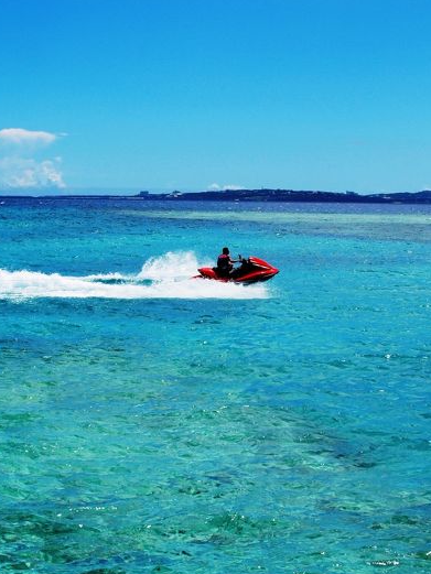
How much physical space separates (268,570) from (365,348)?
13.4 m

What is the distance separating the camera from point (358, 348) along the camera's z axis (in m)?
21.0

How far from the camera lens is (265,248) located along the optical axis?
6362cm

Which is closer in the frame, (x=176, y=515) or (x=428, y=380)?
(x=176, y=515)

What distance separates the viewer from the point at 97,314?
25.6 meters

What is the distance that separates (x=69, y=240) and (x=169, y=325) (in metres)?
45.4

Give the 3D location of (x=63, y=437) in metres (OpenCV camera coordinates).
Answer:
(-2.78, 2.75, 12.28)

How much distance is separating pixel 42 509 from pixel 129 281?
26364mm

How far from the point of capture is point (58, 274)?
124 ft

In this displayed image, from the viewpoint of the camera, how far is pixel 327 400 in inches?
600

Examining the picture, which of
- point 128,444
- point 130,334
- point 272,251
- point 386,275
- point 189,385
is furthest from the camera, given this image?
point 272,251

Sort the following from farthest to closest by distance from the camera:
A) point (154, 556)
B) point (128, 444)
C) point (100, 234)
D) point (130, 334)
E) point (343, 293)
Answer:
point (100, 234) > point (343, 293) > point (130, 334) > point (128, 444) > point (154, 556)

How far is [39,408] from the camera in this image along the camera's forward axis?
14.0m

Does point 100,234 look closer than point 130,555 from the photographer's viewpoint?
No

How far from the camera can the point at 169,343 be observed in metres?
20.9

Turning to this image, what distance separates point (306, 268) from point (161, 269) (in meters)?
10.7

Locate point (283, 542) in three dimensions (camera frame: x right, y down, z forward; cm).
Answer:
(87, 330, 890)

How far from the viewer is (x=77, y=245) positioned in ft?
200

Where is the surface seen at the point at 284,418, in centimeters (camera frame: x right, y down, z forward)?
(140, 267, 1390)

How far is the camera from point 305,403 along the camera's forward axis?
14957mm

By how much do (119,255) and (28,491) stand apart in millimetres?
42268

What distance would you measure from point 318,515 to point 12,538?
13.7ft

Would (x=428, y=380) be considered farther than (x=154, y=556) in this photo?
Yes
